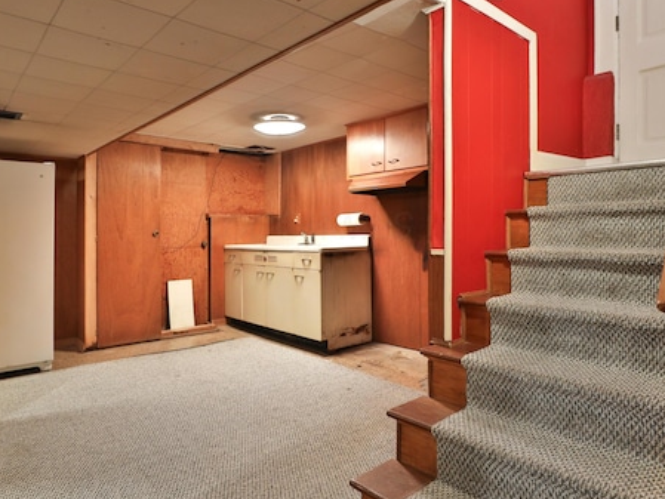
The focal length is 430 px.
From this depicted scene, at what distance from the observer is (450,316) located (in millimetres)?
2065

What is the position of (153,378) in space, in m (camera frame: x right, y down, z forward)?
(-1.44, 1.02, 3.42)

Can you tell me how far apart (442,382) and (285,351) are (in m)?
2.54

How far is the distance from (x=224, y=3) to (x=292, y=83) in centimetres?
162

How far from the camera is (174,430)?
253 centimetres

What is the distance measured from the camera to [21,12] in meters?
1.47

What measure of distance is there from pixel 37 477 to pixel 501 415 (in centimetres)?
212

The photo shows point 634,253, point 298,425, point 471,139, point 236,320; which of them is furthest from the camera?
point 236,320

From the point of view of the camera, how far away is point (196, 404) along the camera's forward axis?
2.90m

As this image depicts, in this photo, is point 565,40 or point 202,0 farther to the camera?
point 565,40

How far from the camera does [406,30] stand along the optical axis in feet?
7.42

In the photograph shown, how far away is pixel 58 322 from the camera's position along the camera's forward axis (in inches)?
170

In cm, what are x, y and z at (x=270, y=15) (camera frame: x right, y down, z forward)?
(-23, -87, 153)

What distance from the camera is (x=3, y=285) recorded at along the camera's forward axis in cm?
335

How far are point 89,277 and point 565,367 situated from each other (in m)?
4.14

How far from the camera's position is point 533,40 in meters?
2.59

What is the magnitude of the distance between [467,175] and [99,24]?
1.74 m

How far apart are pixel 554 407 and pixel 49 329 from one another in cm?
376

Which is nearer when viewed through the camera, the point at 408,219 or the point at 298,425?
the point at 298,425

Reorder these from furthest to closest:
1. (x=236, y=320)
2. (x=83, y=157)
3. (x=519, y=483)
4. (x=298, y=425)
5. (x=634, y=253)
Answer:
(x=236, y=320) > (x=83, y=157) > (x=298, y=425) > (x=634, y=253) > (x=519, y=483)

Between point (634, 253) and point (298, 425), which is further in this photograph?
point (298, 425)

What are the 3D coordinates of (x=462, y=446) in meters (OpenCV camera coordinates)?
(0.45, 0.69, 1.55)

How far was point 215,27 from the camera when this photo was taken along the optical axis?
5.29ft
